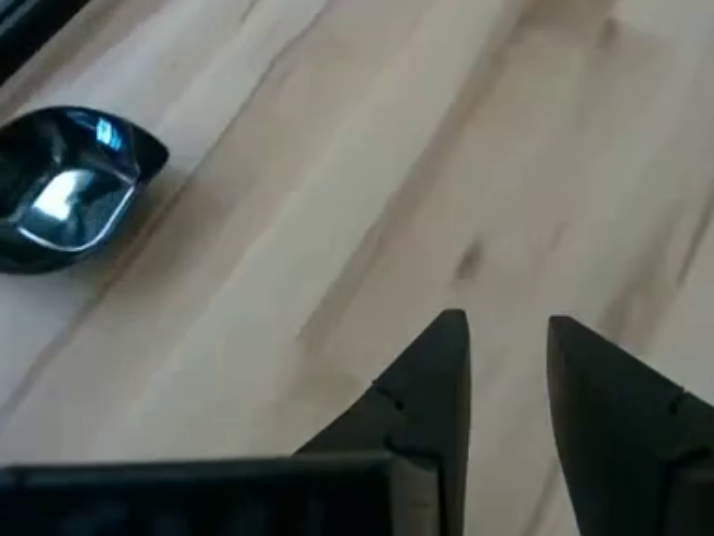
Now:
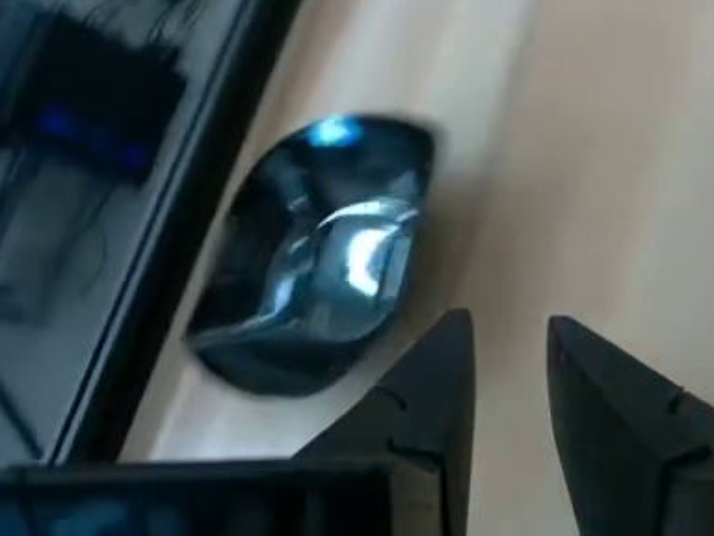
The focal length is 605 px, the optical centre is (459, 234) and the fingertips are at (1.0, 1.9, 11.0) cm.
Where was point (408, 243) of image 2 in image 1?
[123, 202]
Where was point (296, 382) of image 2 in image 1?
[3, 263]
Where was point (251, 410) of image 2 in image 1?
out of view
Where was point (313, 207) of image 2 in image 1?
[63, 163]
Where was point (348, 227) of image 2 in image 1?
[80, 181]
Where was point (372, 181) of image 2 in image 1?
[116, 166]
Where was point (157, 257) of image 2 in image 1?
out of view
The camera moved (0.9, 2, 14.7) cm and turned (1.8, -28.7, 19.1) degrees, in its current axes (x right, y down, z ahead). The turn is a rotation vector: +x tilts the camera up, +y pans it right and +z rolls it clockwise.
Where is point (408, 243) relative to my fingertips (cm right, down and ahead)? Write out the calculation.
In image 1: (123, 202)
Lens distortion: too large to triangulate
Estimated depth ≈ 15.4 cm
Right of the camera = (x - centre x) * depth / focal length = (408 - 459) * 15.4 / 605 = -1.3 cm
Down from the camera = (y - centre y) * depth / focal length = (243 - 234) * 15.4 / 605 = 0.2 cm
Offset = (right, down, depth) - fingertips = (-1.3, 0.2, 15.4) - (1.0, 1.9, 11.0) = (-2.3, -1.7, 4.4) cm
Between the fingers? no
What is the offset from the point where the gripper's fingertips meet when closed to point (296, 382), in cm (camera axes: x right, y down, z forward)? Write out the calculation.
In image 1: (3, 263)
Lens distortion: small
With the camera's turn undone = (3, 263) rotated by (-1.8, 28.7, -19.1) degrees = (395, 351)
Disparity in x = 395 - 296 = 99 px
Pixels from centre = 395 - 459 = -64 px
Depth = (focal length * move right - pixels from centre * move ahead) / disparity = (605 * 0.9 - (-64) * 14.7) / 99 = (544.5 - (-940.8)) / 99 = 1485.3 / 99 = 15.0 cm
Right of the camera = (x - centre x) * depth / focal length = (296 - 459) * 15.0 / 605 = -4.0 cm
Down from the camera = (y - centre y) * depth / focal length = (382 - 234) * 15.0 / 605 = 3.7 cm
Offset = (right, down, depth) - fingertips = (-4.0, 3.7, 15.0) - (1.0, 1.9, 11.0) = (-5.0, 1.8, 4.0) cm
Between the fingers? no
